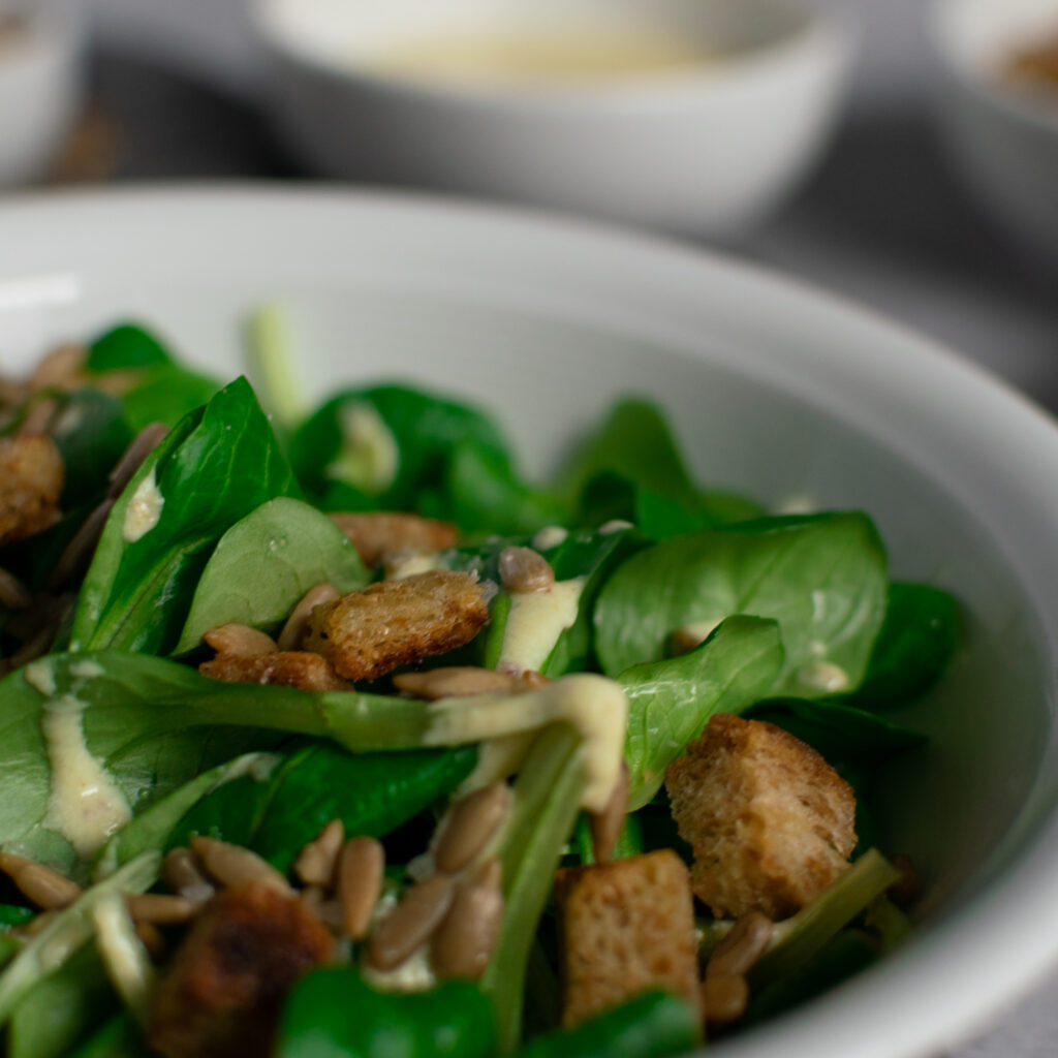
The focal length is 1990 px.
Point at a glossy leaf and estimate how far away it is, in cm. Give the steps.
Location: (757, 585)
Edges: (597, 604), (887, 585)
Apparent size = √((887 - 597)² + (604 - 585)²) = 291 px
Real size ≈ 2.9 cm
Depth = focal length × real size / apparent size = 1990 × 2.9 / 291 = 19.8 cm
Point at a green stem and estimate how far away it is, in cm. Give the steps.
Location: (825, 918)
Edges: (750, 984), (888, 861)
Apparent size = √((888 - 750)² + (984 - 861)²) = 185 px
Real size ≈ 1.6 cm
Depth = focal length × real size / apparent size = 1990 × 1.6 / 185 = 17.2 cm
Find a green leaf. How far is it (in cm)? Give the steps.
Location: (532, 864)
Edges: (500, 1048), (561, 723)
Apparent size = √((561 - 500)² + (1048 - 723)²) = 331 px
Real size ≈ 2.6 cm
Depth = focal length × real size / apparent size = 1990 × 2.6 / 331 = 15.6 cm
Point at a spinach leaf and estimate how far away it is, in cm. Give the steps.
Location: (324, 798)
Edges: (173, 832), (473, 766)
Apparent size = √((473 - 173)² + (832 - 766)²) = 307 px
Real size ≈ 2.5 cm
Depth = focal length × real size / apparent size = 1990 × 2.5 / 307 = 16.2 cm
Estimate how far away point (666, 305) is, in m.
0.232
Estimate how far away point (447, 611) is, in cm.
17.4
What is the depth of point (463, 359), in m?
0.241
